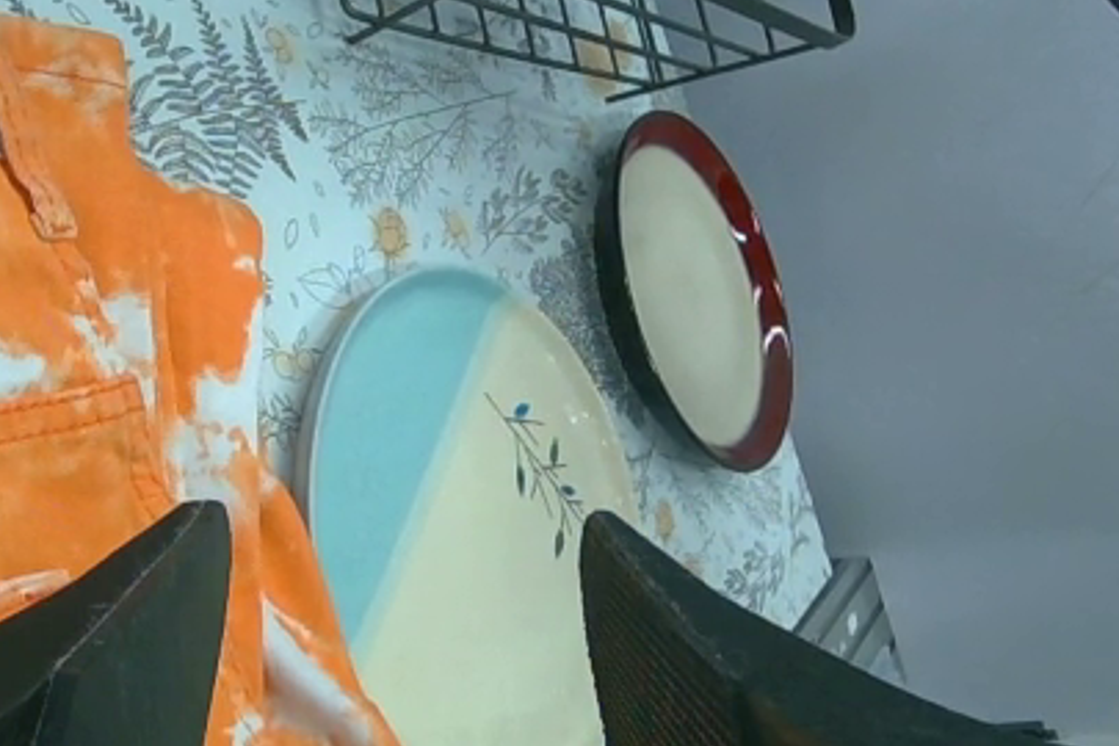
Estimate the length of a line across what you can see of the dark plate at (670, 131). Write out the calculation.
Actual span: about 19.9 cm
Opposite edges: (638, 120), (744, 472)
Span in pixels = sqrt((744 - 638)^2 + (472 - 120)^2) = 368 px
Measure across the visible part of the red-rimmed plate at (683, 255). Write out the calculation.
Actual span: about 19.8 cm
Opposite edges: (639, 120), (744, 470)
Span in pixels = sqrt((744 - 639)^2 + (470 - 120)^2) = 365 px
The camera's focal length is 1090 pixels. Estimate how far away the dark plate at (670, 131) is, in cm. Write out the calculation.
Distance = focal length * actual span / span in pixels = 1090 * 19.9 / 368 = 58.9 cm
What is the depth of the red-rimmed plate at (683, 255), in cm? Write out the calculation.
Distance = focal length * actual span / span in pixels = 1090 * 19.8 / 365 = 59.1 cm
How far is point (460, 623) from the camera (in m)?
0.397
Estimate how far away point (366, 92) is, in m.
0.431
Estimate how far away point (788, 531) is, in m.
0.667
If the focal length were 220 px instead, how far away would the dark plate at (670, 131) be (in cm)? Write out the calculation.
Distance = focal length * actual span / span in pixels = 220 * 19.9 / 368 = 11.9 cm
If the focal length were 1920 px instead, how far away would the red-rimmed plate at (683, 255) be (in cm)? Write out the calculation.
Distance = focal length * actual span / span in pixels = 1920 * 19.8 / 365 = 104.2 cm
